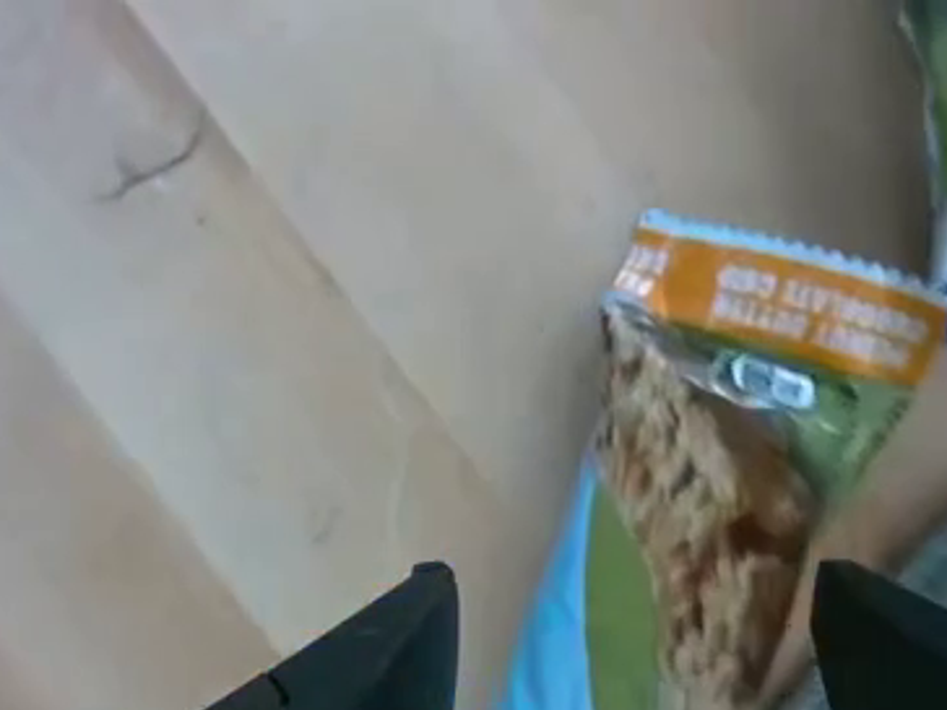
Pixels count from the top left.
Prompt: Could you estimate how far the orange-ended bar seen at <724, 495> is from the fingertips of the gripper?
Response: 1.7 centimetres.

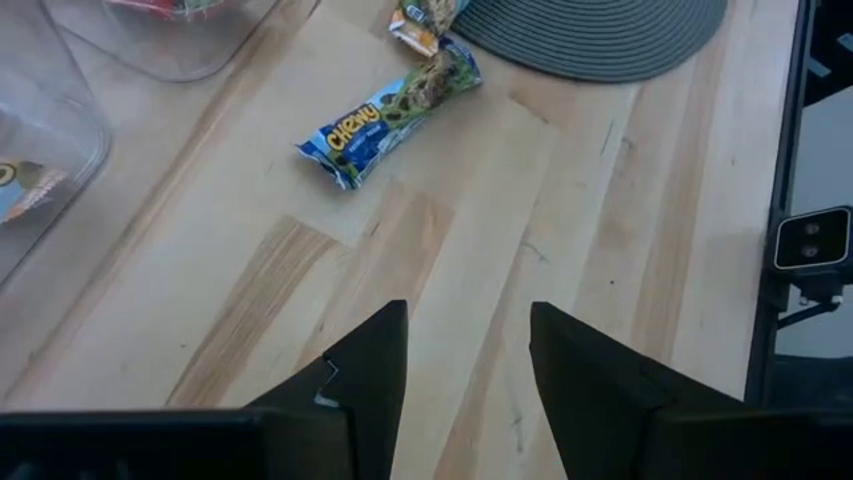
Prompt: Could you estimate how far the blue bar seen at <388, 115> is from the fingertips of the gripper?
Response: 16.4 centimetres.

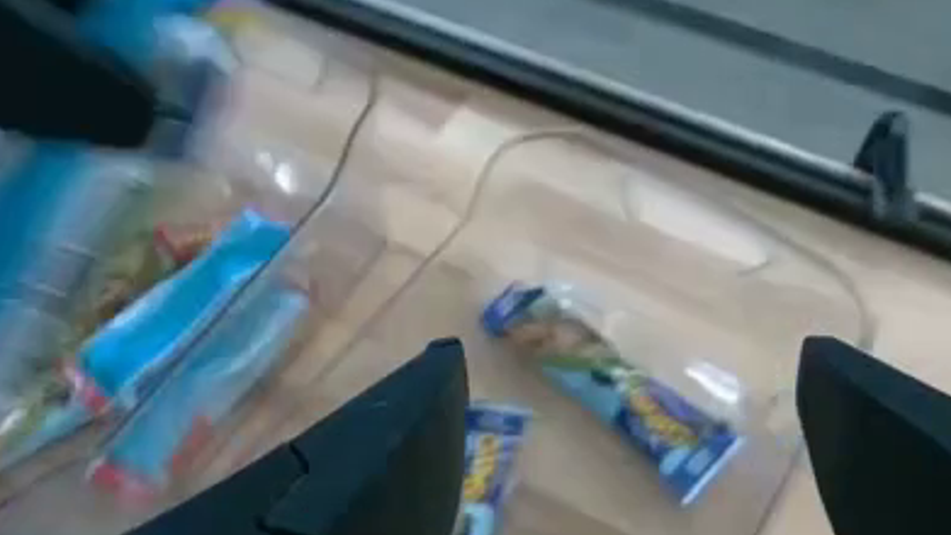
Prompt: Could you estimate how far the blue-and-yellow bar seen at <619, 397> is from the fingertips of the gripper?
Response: 26.9 centimetres.

